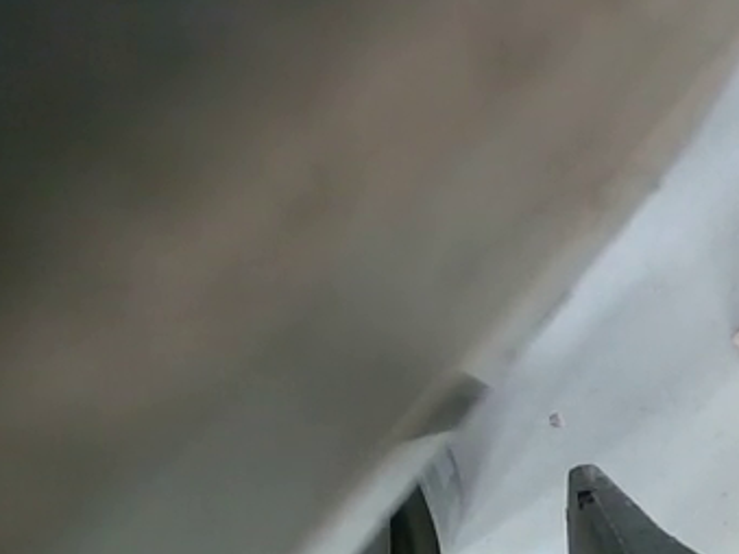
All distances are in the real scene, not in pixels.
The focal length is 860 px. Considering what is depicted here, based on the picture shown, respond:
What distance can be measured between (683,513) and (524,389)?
0.06 m

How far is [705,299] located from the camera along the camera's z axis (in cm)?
23.0

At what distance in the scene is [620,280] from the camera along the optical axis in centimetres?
23.8

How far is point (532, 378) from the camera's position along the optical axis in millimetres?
243

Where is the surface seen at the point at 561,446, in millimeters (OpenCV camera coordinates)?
(55, 49, 239)

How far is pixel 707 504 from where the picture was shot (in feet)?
0.74

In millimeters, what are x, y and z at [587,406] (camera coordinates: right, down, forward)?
(63, 37, 238)

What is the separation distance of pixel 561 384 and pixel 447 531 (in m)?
0.06

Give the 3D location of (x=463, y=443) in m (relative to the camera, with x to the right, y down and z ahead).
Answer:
(0.028, 0.049, 0.248)

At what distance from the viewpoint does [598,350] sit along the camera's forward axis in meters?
0.24

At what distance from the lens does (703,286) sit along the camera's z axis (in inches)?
9.09

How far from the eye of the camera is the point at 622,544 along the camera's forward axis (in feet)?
0.30

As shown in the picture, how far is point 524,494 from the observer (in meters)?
0.24

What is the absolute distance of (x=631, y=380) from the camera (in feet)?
0.77
